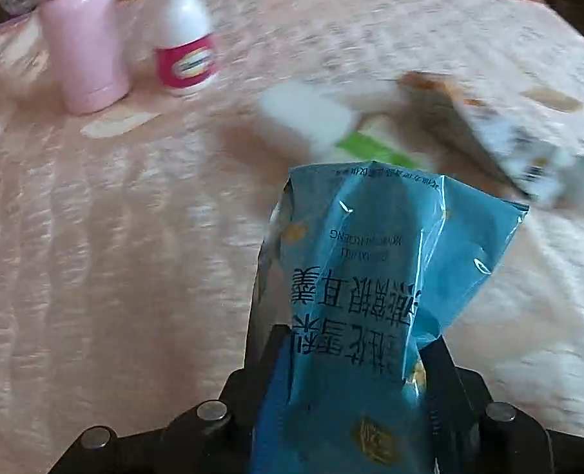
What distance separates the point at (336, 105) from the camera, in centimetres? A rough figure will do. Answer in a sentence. From the lens, the point at (336, 105) is about 24cm away.
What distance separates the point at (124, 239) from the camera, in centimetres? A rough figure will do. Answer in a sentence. From the lens, the point at (124, 239) is about 22cm away.
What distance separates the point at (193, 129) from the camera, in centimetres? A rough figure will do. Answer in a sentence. From the lens, the point at (193, 129) is about 27cm away.
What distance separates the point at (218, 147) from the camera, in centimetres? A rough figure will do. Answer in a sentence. From the lens, the point at (218, 147) is about 26cm away.
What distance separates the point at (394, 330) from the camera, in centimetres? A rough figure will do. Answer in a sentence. From the lens, the point at (394, 330) is about 9cm away.
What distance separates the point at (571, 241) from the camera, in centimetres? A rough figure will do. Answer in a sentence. From the lens, the point at (571, 241) is about 20cm away.
